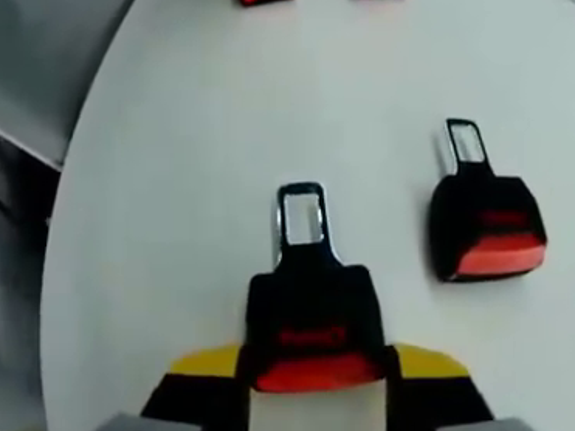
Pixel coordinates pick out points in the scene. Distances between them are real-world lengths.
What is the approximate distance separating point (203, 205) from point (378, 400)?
0.408 ft

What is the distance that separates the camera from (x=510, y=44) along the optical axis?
211 mm

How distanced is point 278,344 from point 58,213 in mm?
163

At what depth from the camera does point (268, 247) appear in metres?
0.152

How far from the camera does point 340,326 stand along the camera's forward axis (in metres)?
0.112

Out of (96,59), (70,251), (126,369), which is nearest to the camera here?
(126,369)

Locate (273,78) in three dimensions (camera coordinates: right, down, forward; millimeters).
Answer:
(-10, -88, 199)

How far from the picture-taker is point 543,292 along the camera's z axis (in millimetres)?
128

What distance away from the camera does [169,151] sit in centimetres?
18.2

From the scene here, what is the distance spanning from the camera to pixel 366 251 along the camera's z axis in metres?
0.147

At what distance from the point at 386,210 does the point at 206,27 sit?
210 millimetres

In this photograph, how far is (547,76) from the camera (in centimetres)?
19.3

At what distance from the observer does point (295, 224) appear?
15.4 cm

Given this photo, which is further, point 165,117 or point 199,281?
point 165,117

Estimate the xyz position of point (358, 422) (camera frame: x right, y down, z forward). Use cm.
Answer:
(2.8, 8.7, 11.6)

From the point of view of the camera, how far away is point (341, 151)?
6.73 inches

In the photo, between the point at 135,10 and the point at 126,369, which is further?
the point at 135,10

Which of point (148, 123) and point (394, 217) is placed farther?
point (148, 123)

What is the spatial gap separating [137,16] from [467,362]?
387 mm

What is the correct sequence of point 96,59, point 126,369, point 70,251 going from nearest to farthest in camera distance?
point 126,369 → point 70,251 → point 96,59

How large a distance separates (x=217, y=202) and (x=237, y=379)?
0.097 m

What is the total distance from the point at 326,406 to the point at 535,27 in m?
0.383

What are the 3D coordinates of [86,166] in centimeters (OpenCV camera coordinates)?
(-13.2, -3.1, 18.4)
